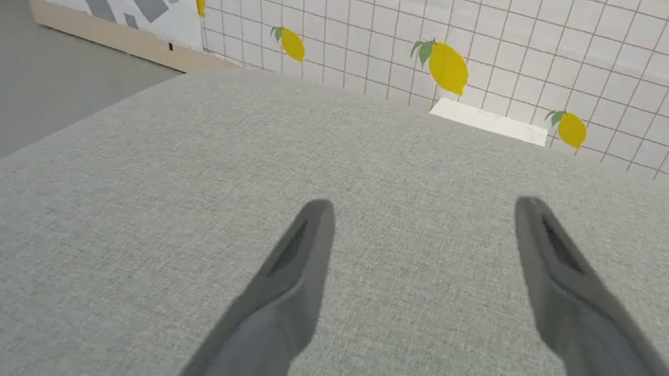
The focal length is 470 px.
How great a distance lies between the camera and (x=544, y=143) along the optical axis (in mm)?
800

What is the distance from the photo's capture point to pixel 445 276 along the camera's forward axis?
0.747 feet

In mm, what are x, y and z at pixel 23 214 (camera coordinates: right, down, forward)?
(-166, 14, 271)

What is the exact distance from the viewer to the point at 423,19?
2.745ft

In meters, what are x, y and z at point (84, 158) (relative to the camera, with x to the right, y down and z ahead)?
(-0.157, -0.019, 0.316)

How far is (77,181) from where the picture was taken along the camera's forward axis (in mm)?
294

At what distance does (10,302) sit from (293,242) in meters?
0.183

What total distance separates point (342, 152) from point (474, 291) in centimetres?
14.0

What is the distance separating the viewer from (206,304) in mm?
215

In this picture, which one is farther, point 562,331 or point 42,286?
point 42,286

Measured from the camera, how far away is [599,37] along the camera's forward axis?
709 millimetres

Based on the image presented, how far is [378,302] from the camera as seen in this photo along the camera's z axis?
21.4 cm

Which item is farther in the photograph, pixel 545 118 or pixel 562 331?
pixel 545 118

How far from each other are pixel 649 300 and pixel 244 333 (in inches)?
9.05

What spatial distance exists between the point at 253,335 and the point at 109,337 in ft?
0.505

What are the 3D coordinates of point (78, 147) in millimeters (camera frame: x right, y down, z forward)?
(-167, -27, 329)

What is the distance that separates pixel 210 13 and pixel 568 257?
3.588 feet

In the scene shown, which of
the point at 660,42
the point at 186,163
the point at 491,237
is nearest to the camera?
the point at 491,237

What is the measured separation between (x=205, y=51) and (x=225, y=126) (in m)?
0.847

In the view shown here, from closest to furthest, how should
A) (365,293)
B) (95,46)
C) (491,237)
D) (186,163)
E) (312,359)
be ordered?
(312,359) < (365,293) < (491,237) < (186,163) < (95,46)

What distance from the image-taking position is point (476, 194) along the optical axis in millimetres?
285

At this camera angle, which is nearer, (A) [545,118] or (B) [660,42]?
(B) [660,42]

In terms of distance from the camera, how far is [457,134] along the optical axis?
1.166 ft
